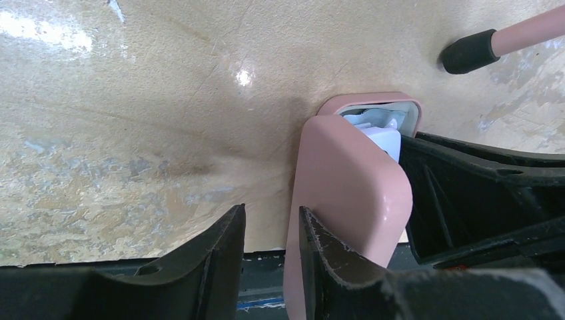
What's the camera's distance to point (448,114)? A rough figure will do. Say it as you would aloud.
Answer: two hundred eight millimetres
What's the camera's distance to point (154,230)? A rough figure will do. Say it as you would aloud.
Answer: one hundred seventy-three millimetres
What's the camera's distance to point (217,285)? A rough figure will do. Say it as you would aloud.
Answer: ninety-one millimetres
What's the camera's distance to point (84,260)? A rough figure will do. Say it as you would aloud.
Answer: one hundred sixty-seven millimetres
